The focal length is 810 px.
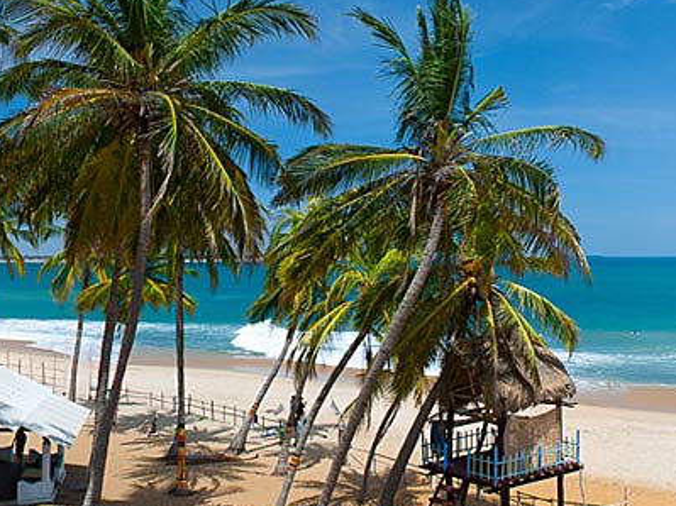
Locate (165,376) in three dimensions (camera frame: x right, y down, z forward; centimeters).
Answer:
(-857, 614, 3996)

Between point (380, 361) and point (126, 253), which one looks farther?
point (126, 253)

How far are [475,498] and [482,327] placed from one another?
583 centimetres

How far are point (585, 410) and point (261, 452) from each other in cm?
1438

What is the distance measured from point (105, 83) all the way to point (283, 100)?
251 centimetres

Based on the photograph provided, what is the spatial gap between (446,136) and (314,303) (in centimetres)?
1213

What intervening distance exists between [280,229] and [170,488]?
1062cm

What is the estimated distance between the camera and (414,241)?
12206 mm

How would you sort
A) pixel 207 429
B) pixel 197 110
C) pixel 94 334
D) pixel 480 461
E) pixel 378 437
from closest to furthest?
pixel 197 110 → pixel 480 461 → pixel 378 437 → pixel 207 429 → pixel 94 334

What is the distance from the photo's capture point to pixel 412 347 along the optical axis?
13.5 meters

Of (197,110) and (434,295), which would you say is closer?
(197,110)

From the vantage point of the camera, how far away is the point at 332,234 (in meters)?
12.0

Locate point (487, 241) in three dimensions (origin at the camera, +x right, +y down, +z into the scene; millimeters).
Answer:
(2369, -186, 12813)

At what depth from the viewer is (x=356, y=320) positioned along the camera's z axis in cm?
1598

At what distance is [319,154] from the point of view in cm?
1194

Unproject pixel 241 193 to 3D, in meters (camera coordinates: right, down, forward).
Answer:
(-1.38, -0.84, 11.59)

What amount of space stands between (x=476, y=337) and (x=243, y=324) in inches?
2437

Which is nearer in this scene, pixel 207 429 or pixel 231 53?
pixel 231 53

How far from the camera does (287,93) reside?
39.1 ft

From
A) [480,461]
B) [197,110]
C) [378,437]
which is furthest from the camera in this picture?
[378,437]

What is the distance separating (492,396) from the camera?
13408 mm

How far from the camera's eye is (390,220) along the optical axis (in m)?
12.4

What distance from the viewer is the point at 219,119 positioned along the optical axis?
11.3 meters
